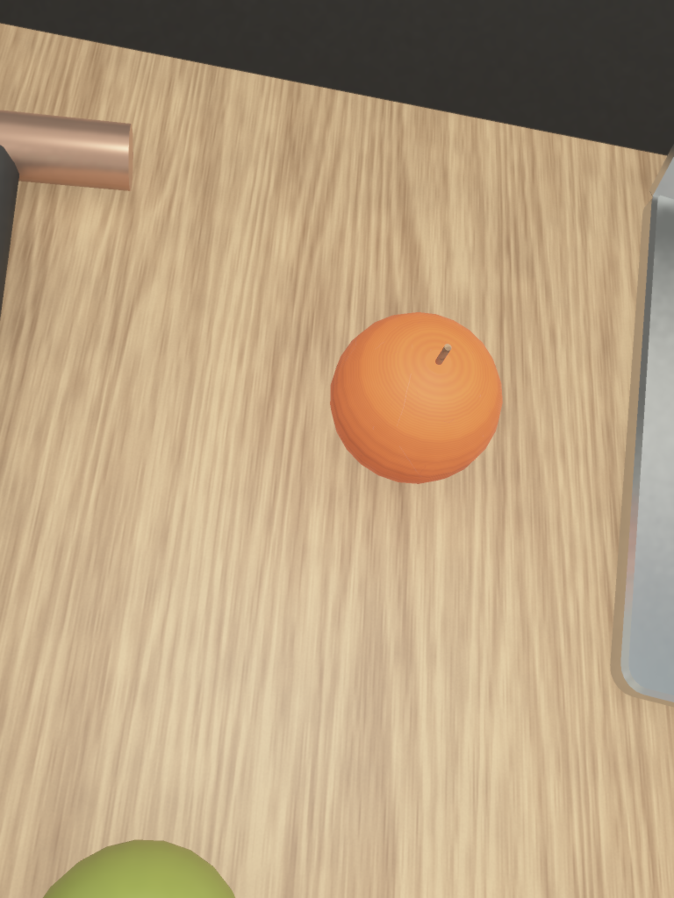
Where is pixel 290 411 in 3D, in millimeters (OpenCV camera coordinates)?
(-18, -15, 323)

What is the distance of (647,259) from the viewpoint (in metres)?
0.374

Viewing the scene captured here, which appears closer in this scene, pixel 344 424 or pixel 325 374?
pixel 344 424

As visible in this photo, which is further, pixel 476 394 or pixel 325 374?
pixel 325 374

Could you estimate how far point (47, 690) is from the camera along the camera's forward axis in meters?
0.269

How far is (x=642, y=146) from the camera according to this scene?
0.777 meters

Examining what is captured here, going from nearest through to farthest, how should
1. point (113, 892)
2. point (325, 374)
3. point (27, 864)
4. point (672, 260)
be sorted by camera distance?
point (113, 892)
point (27, 864)
point (325, 374)
point (672, 260)

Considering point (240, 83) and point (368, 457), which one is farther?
point (240, 83)

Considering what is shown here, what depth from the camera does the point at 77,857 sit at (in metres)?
0.253

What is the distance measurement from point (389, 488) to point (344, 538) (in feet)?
0.091

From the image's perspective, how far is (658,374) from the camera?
348 millimetres

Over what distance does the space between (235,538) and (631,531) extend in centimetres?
15.4

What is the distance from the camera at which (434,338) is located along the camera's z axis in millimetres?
280

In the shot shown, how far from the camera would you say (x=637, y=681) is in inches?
11.61

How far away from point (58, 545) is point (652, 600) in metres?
0.220

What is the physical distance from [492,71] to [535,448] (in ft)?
1.634

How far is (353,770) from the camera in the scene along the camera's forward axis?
0.909 ft

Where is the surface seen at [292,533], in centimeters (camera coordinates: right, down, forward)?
(-1.7, 3.2, 30.4)

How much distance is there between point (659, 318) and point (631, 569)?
0.387 ft

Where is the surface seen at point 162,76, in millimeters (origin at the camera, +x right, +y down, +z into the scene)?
(-80, -171, 374)

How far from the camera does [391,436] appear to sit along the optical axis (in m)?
0.276

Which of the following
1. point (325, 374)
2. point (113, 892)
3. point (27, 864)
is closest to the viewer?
point (113, 892)
